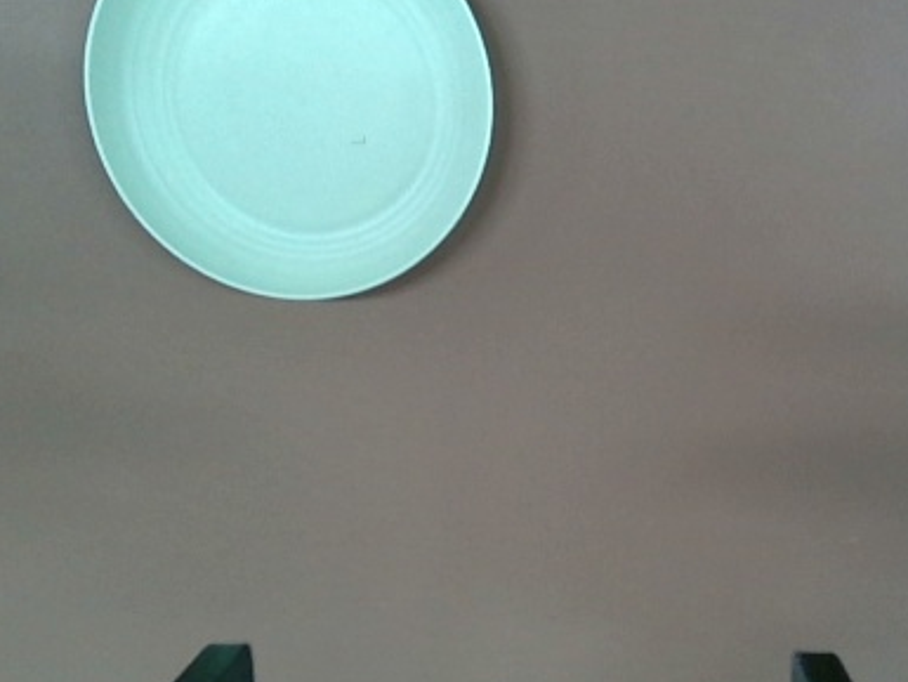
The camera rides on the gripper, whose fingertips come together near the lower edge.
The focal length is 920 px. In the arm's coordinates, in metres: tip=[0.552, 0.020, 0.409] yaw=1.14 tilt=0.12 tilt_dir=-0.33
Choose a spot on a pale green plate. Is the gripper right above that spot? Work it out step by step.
Pale green plate: pixel (288, 71)
Where the gripper would land: (557, 282)
Offset right in the image ~ -0.152 m
Offset up in the image ~ 0.124 m
Image right, in the arm's axes = (cos(yaw), sin(yaw)) = (cos(1.14), sin(1.14)) = (0.418, 0.909)
Image up, in the arm's axes = (-sin(yaw), cos(yaw)) = (-0.909, 0.418)
Move = offset right * image right + offset up * image up = -0.152 * (0.418, 0.909) + 0.124 * (-0.909, 0.418) = (-0.176, -0.086) m
Goal = tip + move = (0.552, 0.020) + (-0.176, -0.086) = (0.376, -0.066) m
Distance to move = sqrt((-0.176)**2 + (-0.086)**2) = 0.196 m
Lined up (within 0.02 m)? 0.196 >= 0.02, so no
